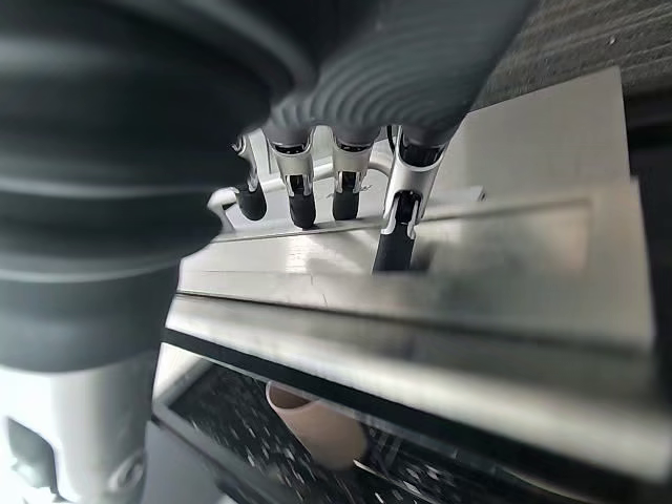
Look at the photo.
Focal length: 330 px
Depth of pixel x=545, y=337 from the viewer? No need to be exact.
=> ~8 cm
Is pixel x=426, y=417 more distant from the camera than 20 cm? (Y/N)
=> N
Please determine how far apart pixel x=324, y=70 and pixel x=130, y=218 are. No need to be exact.
=> ~4 cm
What's the camera depth reading for pixel x=435, y=89? No need to be exact.
=> ~7 cm
